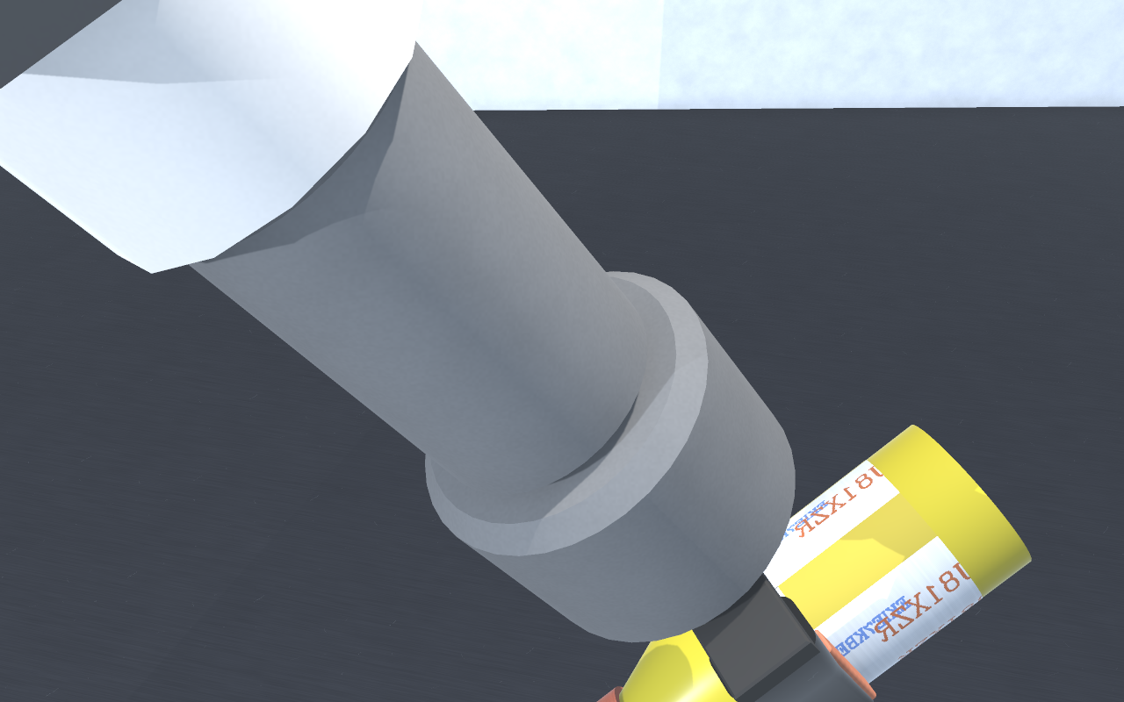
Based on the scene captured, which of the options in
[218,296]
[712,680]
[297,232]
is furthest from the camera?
[218,296]

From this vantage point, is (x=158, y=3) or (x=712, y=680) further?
(x=712, y=680)

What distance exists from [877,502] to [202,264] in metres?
0.178

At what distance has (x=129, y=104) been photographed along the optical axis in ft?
0.374

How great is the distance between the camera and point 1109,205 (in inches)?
76.74

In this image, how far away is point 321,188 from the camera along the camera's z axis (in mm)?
132

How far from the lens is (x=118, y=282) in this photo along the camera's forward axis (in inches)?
69.86

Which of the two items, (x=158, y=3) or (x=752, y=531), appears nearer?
(x=158, y=3)

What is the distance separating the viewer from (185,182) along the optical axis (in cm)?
12.2

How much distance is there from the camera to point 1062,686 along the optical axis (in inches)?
46.06

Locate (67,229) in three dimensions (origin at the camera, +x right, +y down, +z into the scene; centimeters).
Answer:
(-88.9, -21.9, 190.4)

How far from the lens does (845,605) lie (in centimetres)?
25.4

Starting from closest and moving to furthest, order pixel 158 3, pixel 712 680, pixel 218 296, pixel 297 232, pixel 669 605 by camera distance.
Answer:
pixel 158 3 < pixel 297 232 < pixel 669 605 < pixel 712 680 < pixel 218 296

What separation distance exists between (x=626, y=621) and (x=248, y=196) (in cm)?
11.6

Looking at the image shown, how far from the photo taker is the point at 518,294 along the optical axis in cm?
15.7

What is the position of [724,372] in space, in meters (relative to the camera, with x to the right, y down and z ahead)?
(0.030, 0.004, 0.193)

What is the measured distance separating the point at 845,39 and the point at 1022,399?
94.9 cm

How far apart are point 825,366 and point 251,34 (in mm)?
1545

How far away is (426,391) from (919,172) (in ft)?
6.718

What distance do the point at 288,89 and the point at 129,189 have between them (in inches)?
0.86

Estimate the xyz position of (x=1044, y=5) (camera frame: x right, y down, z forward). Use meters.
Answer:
(0.966, -0.692, 2.121)

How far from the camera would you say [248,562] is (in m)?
1.311

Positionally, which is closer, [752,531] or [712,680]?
[752,531]
